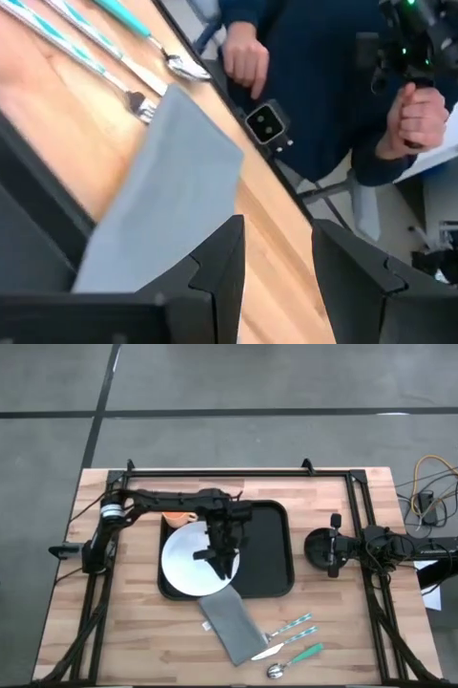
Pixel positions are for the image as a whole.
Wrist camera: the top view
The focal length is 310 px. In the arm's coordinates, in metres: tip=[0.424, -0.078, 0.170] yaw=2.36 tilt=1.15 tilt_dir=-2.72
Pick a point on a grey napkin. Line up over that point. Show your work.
Grey napkin: at (168, 201)
Going straight down, the gripper lands at: (103, 325)
Error right in the image ≈ 0.023 m
Error up in the image ≈ 0.109 m
Image right, in the arm's axes = (cos(yaw), sin(yaw)) = (cos(2.36), sin(2.36)) = (-0.710, 0.704)
Image up, in the arm's axes = (-sin(yaw), cos(yaw)) = (-0.704, -0.710)
Move = error right * image right + error up * image up = 0.023 * (-0.710, 0.704) + 0.109 * (-0.704, -0.710) = (-0.093, -0.061) m
New position = tip + move = (0.424, -0.078) + (-0.093, -0.061) = (0.331, -0.139) m
Length of the move = sqrt((-0.093)^2 + (-0.061)^2) = 0.111 m
Lined up already (within 0.02 m)? 0.111 >= 0.02, so no
